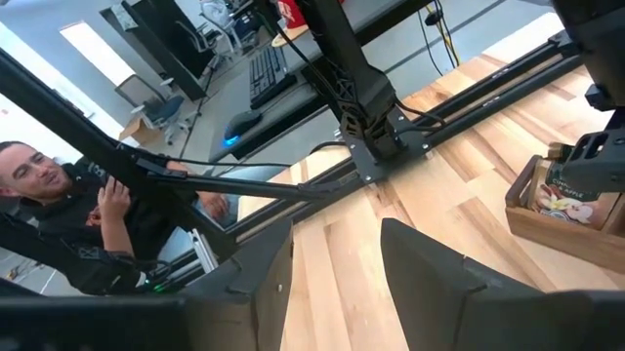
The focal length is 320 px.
What's the spacing between the jaw tips and the wooden tray located at (596, 245), in millimeters? Answer: 320
